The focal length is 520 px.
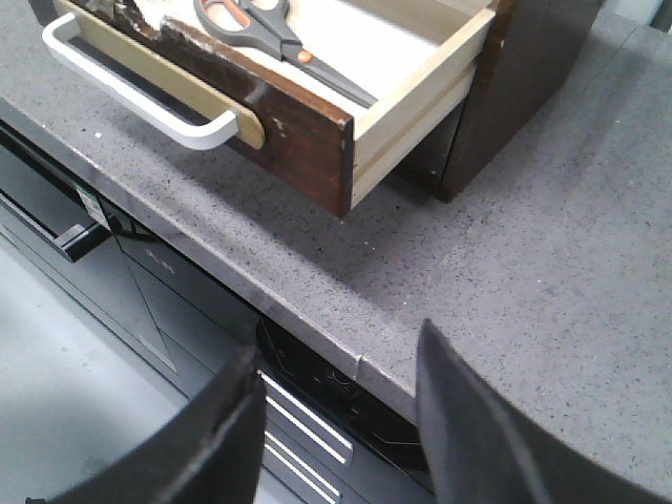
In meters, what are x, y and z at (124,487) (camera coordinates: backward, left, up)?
(-0.065, 0.026, -0.031)

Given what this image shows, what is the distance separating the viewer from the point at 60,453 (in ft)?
3.867

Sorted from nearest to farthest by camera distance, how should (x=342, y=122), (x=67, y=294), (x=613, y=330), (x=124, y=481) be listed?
(x=124, y=481) → (x=342, y=122) → (x=613, y=330) → (x=67, y=294)

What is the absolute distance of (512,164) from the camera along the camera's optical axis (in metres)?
0.501

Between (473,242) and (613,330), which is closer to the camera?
(613,330)

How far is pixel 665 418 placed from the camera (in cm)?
35.6

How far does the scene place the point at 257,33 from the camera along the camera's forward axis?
395mm

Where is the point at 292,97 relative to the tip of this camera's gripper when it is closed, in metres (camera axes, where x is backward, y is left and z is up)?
(-0.147, 0.024, 0.105)

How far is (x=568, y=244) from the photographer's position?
44.5 centimetres

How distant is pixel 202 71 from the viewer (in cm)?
31.1

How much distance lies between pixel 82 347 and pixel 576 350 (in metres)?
1.274

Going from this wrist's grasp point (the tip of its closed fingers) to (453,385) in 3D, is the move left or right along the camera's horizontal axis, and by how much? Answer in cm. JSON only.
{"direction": "right", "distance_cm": 1.8}

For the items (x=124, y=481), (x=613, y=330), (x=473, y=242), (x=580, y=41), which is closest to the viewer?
(x=124, y=481)

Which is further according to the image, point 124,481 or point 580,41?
point 580,41

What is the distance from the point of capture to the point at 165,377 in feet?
4.248

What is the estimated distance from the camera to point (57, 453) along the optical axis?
1179 millimetres

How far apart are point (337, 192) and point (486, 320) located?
0.175m

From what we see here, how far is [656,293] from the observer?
0.419 m

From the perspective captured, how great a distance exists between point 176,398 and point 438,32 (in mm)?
1119

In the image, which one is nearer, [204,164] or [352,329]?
[352,329]

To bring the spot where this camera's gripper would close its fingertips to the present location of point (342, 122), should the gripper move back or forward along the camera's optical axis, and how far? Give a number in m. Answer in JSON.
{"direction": "forward", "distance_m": 0.134}

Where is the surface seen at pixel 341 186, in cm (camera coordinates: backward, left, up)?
(-29.1, -0.5, 3.0)

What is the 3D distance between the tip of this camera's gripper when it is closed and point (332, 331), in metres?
0.269

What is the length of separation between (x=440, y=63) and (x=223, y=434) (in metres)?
0.273

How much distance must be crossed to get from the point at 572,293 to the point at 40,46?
59.1 cm

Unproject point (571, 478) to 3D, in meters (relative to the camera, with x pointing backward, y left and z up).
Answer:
(-0.064, -0.029, -0.029)

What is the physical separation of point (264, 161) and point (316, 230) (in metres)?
0.120
